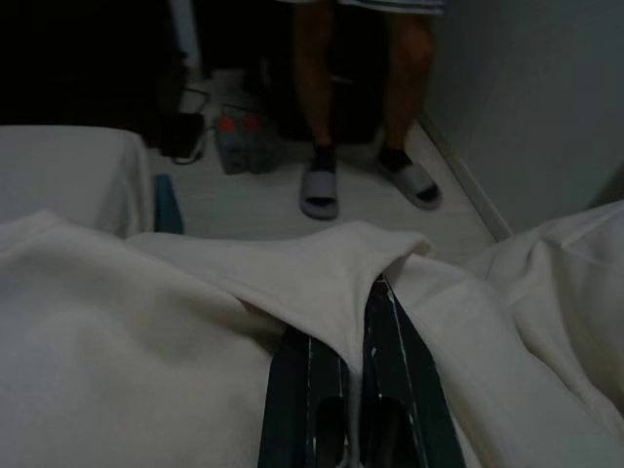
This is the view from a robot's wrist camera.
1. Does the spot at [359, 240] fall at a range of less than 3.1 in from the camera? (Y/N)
N
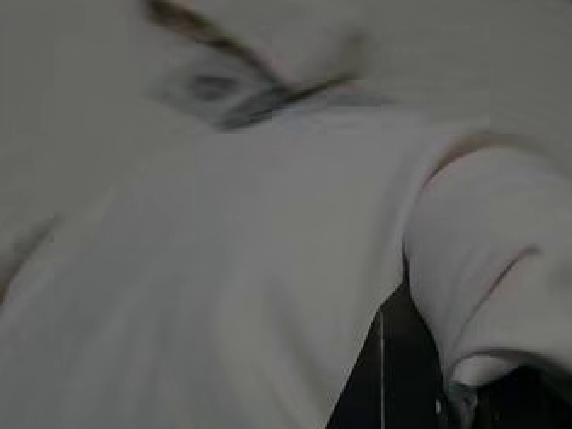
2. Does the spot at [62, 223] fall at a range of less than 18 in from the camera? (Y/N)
Y
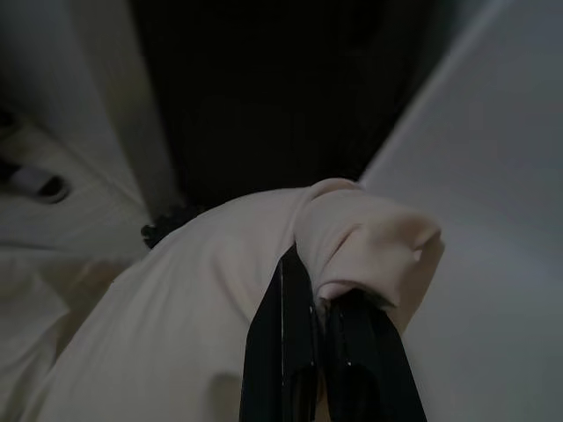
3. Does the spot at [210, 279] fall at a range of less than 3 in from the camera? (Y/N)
N
